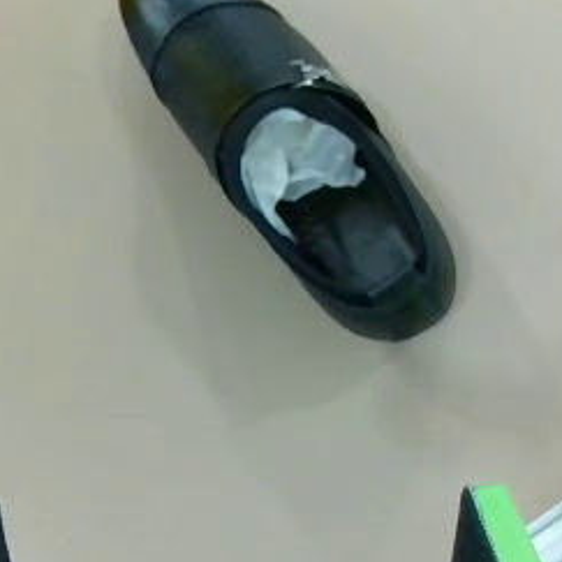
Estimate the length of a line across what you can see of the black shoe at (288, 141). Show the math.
Real size: about 7.9 cm
Opposite edges: (223, 186), (357, 95)
Size in the image = sqrt((357 - 223)^2 + (186 - 95)^2) = 162 px
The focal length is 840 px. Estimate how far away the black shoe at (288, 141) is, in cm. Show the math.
Depth = focal length * real size / size in the image = 840 * 7.9 / 162 = 41.0 cm
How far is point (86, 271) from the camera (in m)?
0.508
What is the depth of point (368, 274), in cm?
40.7
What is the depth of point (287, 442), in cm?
46.4
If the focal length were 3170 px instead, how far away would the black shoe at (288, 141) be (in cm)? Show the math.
Depth = focal length * real size / size in the image = 3170 * 7.9 / 162 = 154.6 cm
